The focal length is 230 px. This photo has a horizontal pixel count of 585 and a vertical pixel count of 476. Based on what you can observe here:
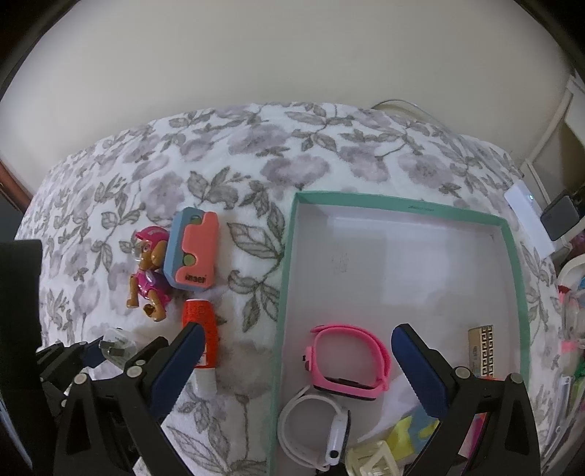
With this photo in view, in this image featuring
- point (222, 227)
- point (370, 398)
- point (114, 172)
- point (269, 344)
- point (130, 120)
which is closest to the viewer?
point (370, 398)

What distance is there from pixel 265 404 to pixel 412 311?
13.5cm

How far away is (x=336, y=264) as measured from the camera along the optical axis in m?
0.180

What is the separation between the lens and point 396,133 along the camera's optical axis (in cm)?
25.1

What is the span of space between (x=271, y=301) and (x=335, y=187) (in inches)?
4.91

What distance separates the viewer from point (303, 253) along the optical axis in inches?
7.22

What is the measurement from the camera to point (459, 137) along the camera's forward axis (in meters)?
0.259

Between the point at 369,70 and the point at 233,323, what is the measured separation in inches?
15.22

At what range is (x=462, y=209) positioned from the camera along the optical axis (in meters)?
0.166

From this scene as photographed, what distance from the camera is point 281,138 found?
0.249m

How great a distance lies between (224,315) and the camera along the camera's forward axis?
0.170 metres

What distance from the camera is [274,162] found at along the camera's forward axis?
23.1 centimetres

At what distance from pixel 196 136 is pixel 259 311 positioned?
26.1 cm

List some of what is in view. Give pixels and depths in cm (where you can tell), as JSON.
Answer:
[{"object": "teal-rimmed cardboard box", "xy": [283, 293], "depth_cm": 14.9}, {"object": "cream hair clip", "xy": [373, 461]}, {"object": "pink rubbery watch", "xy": [347, 361], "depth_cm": 14.9}, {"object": "yellow-and-blue block", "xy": [413, 430], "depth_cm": 10.8}, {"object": "patterned card", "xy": [483, 352]}]

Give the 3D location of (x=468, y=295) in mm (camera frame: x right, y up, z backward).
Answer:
(159, -34, -161)

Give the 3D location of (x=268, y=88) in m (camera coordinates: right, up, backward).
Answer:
(-0.046, 0.283, -0.296)

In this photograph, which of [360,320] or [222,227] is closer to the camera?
[360,320]

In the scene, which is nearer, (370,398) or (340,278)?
(370,398)
